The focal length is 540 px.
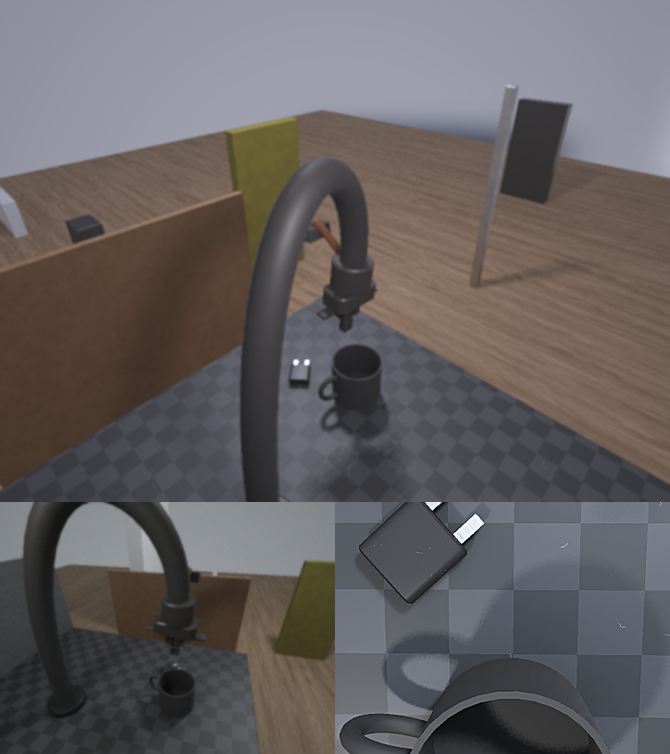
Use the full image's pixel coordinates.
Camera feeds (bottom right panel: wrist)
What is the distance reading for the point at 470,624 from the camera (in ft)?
0.957

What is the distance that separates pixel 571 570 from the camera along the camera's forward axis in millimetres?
287

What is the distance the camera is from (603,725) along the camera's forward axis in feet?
0.976

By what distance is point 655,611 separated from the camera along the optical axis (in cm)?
28.9

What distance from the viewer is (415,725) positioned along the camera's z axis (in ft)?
0.906

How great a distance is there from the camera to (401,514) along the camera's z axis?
0.888 feet

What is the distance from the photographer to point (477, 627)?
292 mm

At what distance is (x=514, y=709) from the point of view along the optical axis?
29.3 centimetres

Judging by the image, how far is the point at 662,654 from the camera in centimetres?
29.2
